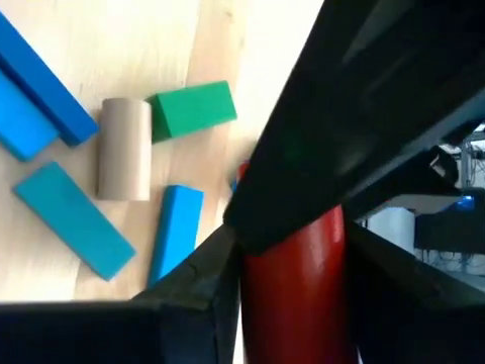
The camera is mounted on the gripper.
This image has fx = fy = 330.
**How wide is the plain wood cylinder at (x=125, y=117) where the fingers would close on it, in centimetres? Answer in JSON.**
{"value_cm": 3.0}

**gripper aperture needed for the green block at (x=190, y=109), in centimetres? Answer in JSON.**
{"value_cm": 2.9}

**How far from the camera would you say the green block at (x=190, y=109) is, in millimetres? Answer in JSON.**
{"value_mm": 224}

